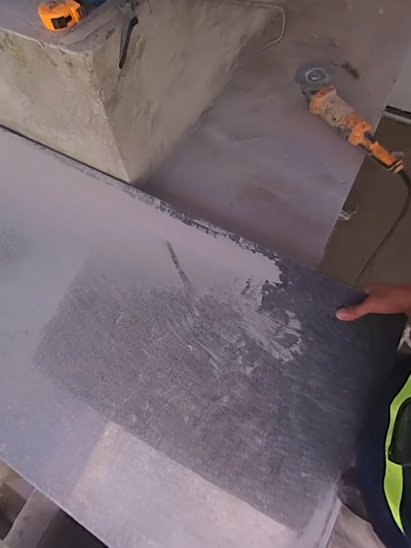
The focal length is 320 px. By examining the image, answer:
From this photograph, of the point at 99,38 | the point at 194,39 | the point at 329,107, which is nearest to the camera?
the point at 99,38

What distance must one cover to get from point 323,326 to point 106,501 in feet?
1.66

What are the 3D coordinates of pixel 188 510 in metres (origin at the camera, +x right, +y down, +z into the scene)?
(-0.031, 0.399, 0.574)

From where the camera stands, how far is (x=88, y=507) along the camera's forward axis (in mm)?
588

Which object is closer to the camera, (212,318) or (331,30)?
(212,318)

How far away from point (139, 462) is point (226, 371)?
22.4 centimetres

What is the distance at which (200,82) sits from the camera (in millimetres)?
859

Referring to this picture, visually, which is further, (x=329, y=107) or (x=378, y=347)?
(x=329, y=107)

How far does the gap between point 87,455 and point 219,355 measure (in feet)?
1.00

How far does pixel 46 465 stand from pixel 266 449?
1.328 ft

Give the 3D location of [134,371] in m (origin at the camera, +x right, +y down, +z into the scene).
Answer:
(-0.142, 0.189, 0.636)

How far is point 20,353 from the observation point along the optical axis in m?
0.66

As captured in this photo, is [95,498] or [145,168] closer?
[95,498]

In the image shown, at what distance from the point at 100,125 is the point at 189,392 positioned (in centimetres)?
54.5

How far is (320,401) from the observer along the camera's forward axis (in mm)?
599

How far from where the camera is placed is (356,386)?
600mm

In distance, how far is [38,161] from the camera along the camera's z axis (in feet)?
2.52

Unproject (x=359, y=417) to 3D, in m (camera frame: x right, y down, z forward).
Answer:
(0.266, 0.247, 0.587)

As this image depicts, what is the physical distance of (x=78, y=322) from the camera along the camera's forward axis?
66.9 cm

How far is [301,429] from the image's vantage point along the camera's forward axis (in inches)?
23.26

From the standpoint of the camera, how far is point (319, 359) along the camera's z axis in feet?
2.02

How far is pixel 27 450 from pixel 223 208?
0.65 meters

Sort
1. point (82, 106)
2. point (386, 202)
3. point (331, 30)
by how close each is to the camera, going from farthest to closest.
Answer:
1. point (386, 202)
2. point (331, 30)
3. point (82, 106)
